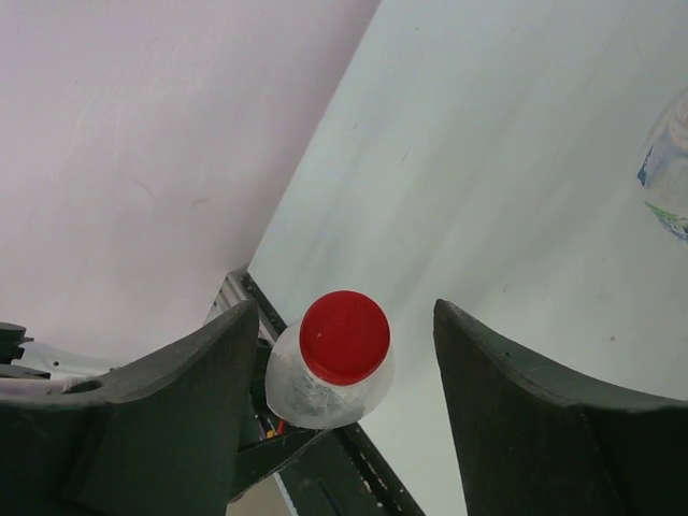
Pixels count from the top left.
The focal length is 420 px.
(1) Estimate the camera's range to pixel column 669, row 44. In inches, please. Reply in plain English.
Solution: From the viewpoint of this photo, pixel column 669, row 44 is 14.4 in away.
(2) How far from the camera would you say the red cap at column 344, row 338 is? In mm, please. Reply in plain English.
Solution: The red cap at column 344, row 338 appears at a camera distance of 150 mm.
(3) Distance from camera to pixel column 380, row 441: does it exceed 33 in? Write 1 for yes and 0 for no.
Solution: 0
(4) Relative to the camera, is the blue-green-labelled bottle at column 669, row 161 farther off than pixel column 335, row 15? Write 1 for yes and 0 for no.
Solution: 0
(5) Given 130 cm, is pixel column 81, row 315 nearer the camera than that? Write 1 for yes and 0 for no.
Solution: 1
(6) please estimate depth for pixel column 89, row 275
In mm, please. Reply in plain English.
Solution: Looking through the camera, pixel column 89, row 275 is about 723 mm away.
